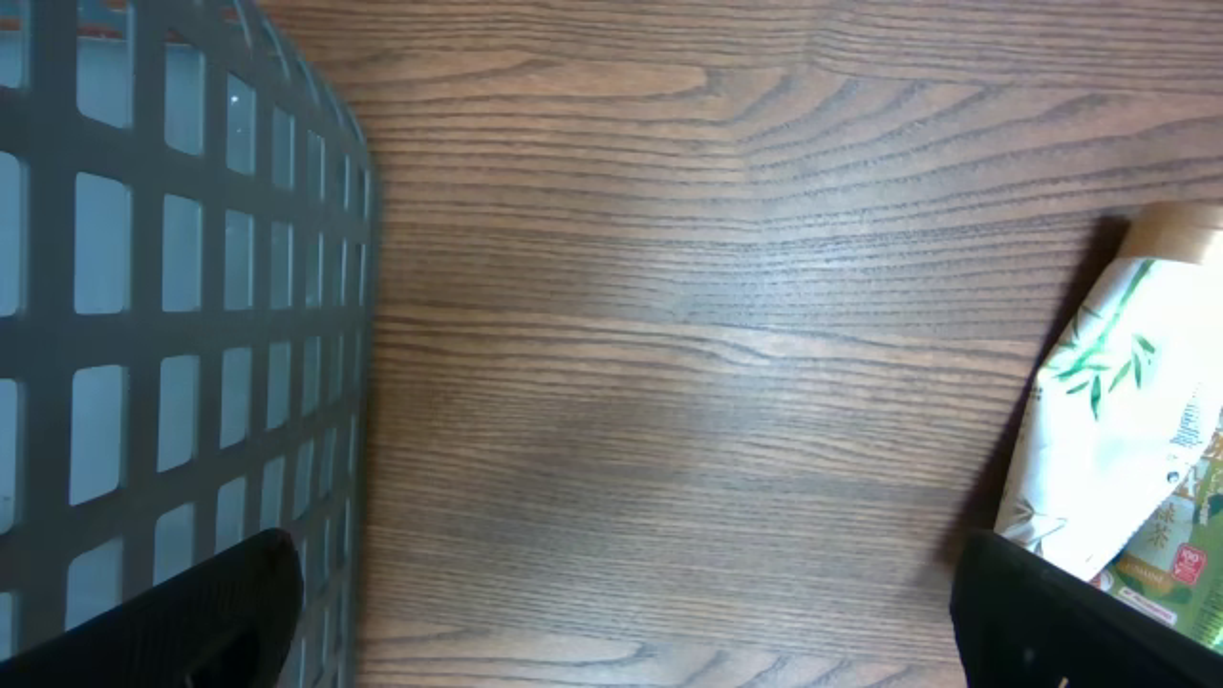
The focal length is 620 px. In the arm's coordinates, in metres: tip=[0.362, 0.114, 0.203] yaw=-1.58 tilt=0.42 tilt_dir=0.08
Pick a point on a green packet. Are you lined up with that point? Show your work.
Green packet: pixel (1160, 576)
Spot straight below the gripper: (629, 399)
Gap right in the picture ≈ 0.232 m
Gap up in the picture ≈ -0.069 m
Picture right, in the arm's axes = (cos(yaw), sin(yaw)) = (cos(-1.58), sin(-1.58)) = (-0.009, -1.000)
Picture up, in the arm's axes = (-sin(yaw), cos(yaw)) = (1.000, -0.009)
Move = gap right × picture right + gap up × picture up = 0.232 × (-0.009, -1.000) + (-0.069) × (1.000, -0.009) = (-0.071, -0.231) m
Target = tip + move = (0.362, 0.114) + (-0.071, -0.231) = (0.291, -0.117) m
Distance to move = √((-0.071)² + (-0.231)²) = 0.242 m
Lined up (within 0.02 m)? 0.242 ≥ 0.02, so no
